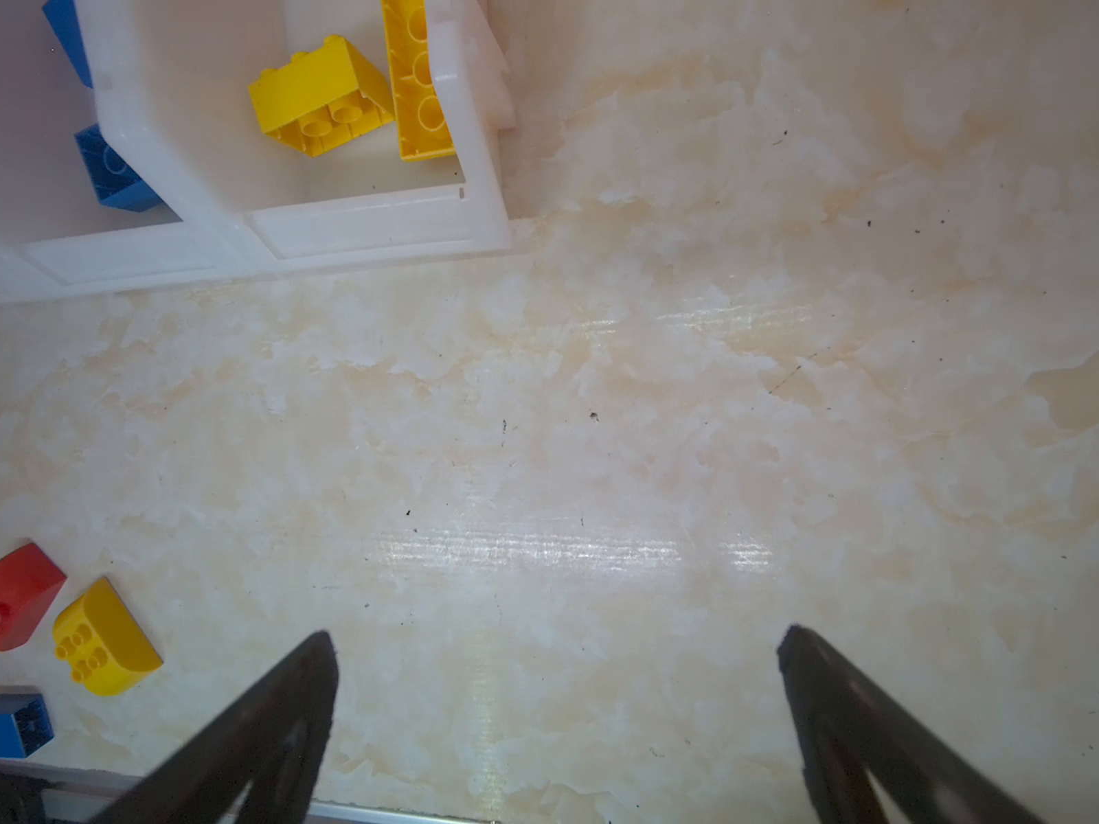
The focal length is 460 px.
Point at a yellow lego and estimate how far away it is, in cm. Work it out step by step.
Position in the image: (101, 642)
Endpoints: (72, 604), (129, 687)
Size in pixels = sqrt((129 - 72)**2 + (687 - 604)**2) = 101 px
Real size ~ 5.8 cm
Depth = focal length * real size / size in pixels = 460 * 5.8 / 101 = 26.4 cm
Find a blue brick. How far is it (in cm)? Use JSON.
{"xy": [9, 722], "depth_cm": 30.1}
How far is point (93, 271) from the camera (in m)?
0.217
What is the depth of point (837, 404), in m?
0.205
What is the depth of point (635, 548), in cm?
22.9
